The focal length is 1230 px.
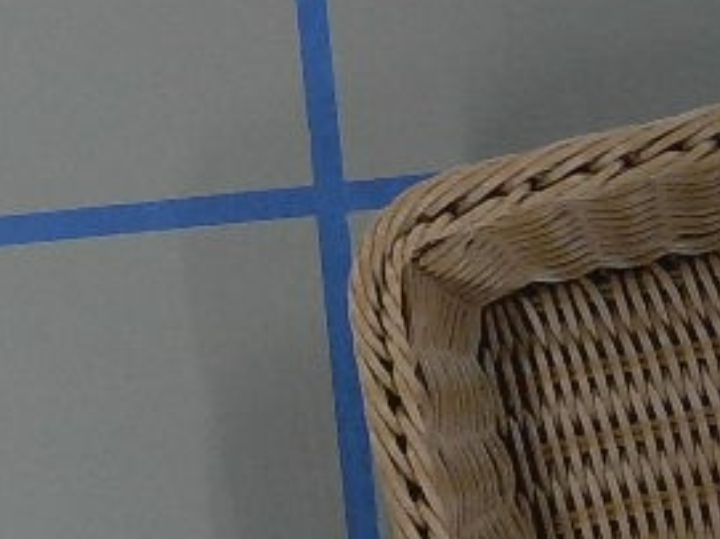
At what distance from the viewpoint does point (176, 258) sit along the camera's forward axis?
404 millimetres

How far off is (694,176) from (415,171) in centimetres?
9.3

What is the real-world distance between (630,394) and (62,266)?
18.4cm

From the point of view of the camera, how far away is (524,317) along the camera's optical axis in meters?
0.39

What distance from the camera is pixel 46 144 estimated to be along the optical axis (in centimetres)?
40.7

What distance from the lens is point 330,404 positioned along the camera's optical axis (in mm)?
401

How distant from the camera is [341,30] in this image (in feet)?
1.34

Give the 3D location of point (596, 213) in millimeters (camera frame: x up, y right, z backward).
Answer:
(16, 65, -353)

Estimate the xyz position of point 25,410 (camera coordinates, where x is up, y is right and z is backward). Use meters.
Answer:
(-0.047, -0.111, -0.402)

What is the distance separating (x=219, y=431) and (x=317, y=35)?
0.440 ft

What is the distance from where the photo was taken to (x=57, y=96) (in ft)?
1.34

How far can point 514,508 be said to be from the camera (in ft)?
1.25

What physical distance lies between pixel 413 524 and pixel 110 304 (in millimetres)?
132

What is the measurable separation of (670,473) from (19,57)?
247 millimetres

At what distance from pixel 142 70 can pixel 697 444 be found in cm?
21.0

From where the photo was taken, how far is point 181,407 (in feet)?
1.32

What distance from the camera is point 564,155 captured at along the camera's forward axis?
13.31 inches

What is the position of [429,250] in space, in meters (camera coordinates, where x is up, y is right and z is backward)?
(0.005, 0.019, -0.345)
